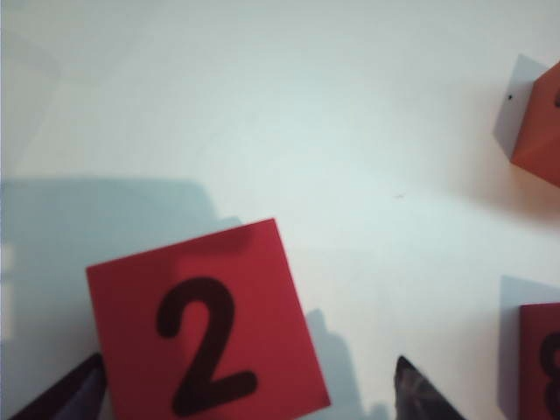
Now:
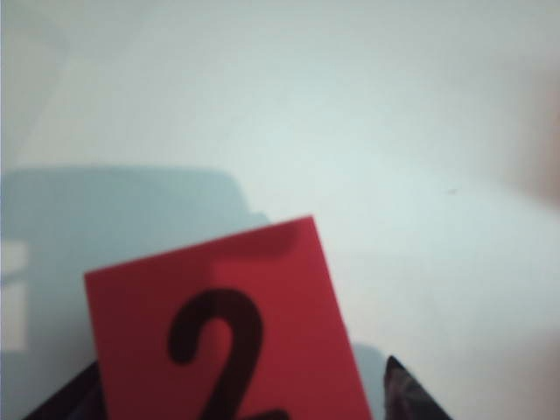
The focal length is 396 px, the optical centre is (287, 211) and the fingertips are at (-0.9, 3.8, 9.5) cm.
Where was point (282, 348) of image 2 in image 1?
[250, 323]
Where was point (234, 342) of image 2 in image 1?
[211, 320]
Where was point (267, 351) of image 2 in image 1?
[238, 326]
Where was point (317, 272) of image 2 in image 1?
[277, 263]
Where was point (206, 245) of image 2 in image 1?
[187, 243]
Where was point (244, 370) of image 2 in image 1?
[219, 341]
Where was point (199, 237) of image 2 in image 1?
[181, 237]
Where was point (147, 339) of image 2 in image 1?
[140, 318]
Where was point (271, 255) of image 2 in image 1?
[240, 251]
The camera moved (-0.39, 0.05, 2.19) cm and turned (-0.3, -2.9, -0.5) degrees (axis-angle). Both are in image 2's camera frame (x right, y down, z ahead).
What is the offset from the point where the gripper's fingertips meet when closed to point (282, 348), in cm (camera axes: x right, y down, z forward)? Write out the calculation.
In image 1: (250, 323)
Lens distortion: small
With the camera's turn undone = (250, 323) rotated by (0.3, 2.9, 0.5) degrees = (269, 320)
Shift in y = 320 − 348 = -28 px
Pixels from centre = 320 − 211 = 109 px
Depth = (focal length × move down − pixels from centre × move ahead) ÷ shift = (396 × 0.05 − 109 × 2.19) ÷ (-28) = (19.8 − 238.71) ÷ (-28) = -218.91 ÷ (-28) = 7.8 cm
Right of the camera = (x − centre x) × depth ÷ focal length = (282 − 287) × 7.8 ÷ 396 = -0.1 cm
Down from the camera = (y − centre y) × depth ÷ focal length = (348 − 211) × 7.8 ÷ 396 = 2.7 cm
Offset = (right, down, depth) − fingertips = (-0.1, 2.7, 7.8) − (-0.9, 3.8, 9.5) = (0.8, -1.1, -1.7) cm
Would closing now pinch that exact spot? maybe
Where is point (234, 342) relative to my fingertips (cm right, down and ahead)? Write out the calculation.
In image 1: (211, 320)
Lens distortion: small
With the camera's turn undone = (211, 320) rotated by (0.3, 2.9, 0.5) degrees = (231, 316)
Shift in y = 316 − 342 = -26 px
Pixels from centre = 316 − 211 = 105 px
Depth = (focal length × move down − pixels from centre × move ahead) ÷ shift = (396 × 0.05 − 105 × 2.19) ÷ (-26) = (19.8 − 229.95) ÷ (-26) = -210.15 ÷ (-26) = 8.1 cm
Right of the camera = (x − centre x) × depth ÷ focal length = (234 − 287) × 8.1 ÷ 396 = -1.1 cm
Down from the camera = (y − centre y) × depth ÷ focal length = (342 − 211) × 8.1 ÷ 396 = 2.7 cm
Offset = (right, down, depth) − fingertips = (-1.1, 2.7, 8.1) − (-0.9, 3.8, 9.5) = (-0.2, -1.1, -1.4) cm
Would closing now pinch that exact spot? maybe
